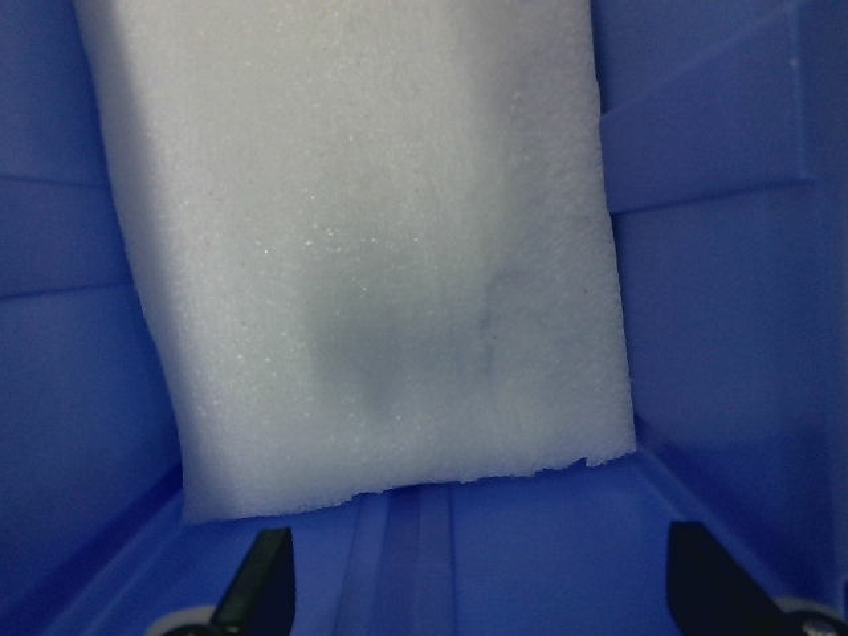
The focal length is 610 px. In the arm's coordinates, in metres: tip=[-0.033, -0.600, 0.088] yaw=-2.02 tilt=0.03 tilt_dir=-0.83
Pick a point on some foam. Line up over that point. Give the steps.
Foam: at (358, 184)
Where the gripper would land: (461, 465)
Gap right in the picture: about -0.034 m
Gap up in the picture: about 0.099 m
Picture right, in the arm's axes = (cos(yaw), sin(yaw)) = (cos(-2.02), sin(-2.02)) = (-0.434, -0.901)
Picture up, in the arm's axes = (-sin(yaw), cos(yaw)) = (0.901, -0.434)
Move = gap right * picture right + gap up * picture up = -0.034 * (-0.434, -0.901) + 0.099 * (0.901, -0.434) = (0.104, -0.012) m
New position = tip + move = (-0.033, -0.600) + (0.104, -0.012) = (0.071, -0.612) m
Distance to move = sqrt(0.104^2 + (-0.012)^2) = 0.105 m
Lined up already (within 0.02 m)? 0.105 >= 0.02, so no
